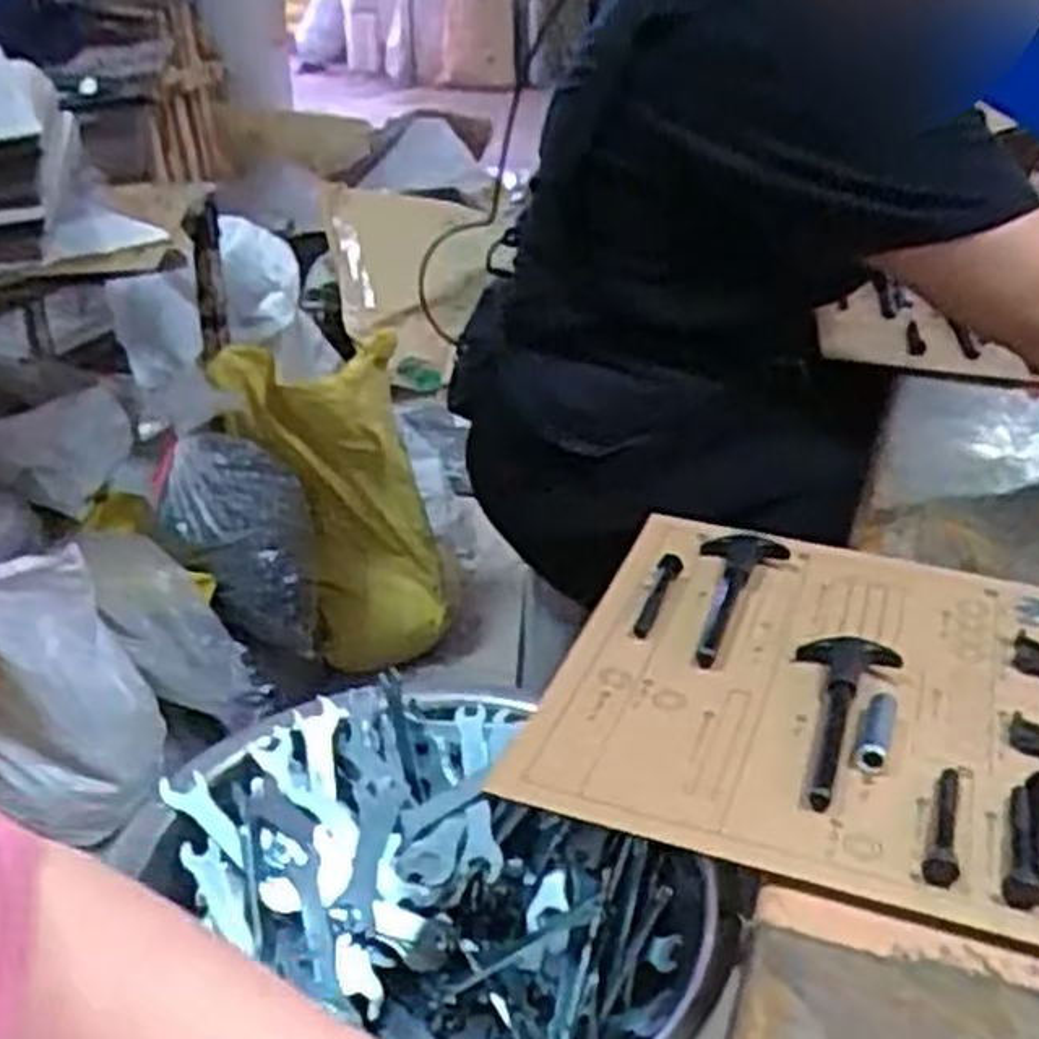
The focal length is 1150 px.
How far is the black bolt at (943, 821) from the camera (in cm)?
52.4
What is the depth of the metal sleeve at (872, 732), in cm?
58.5
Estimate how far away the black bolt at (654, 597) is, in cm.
69.6
